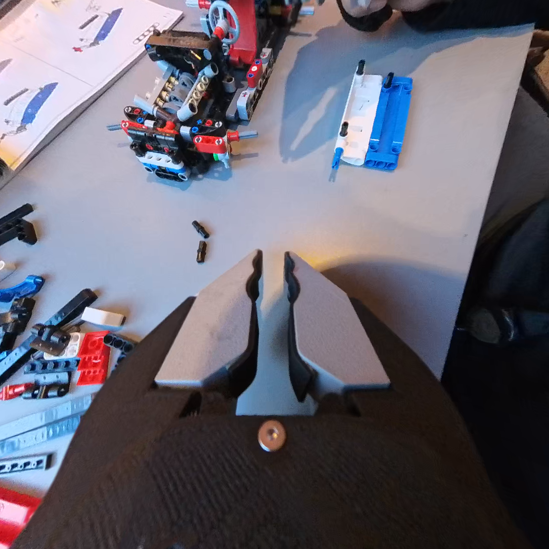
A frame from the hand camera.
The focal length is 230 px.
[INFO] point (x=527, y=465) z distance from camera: 125 millimeters
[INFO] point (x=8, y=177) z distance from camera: 208 millimeters
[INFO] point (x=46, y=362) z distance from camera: 153 millimeters
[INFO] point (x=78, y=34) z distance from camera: 262 millimeters
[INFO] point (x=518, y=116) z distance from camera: 231 millimeters
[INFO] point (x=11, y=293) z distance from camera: 164 millimeters
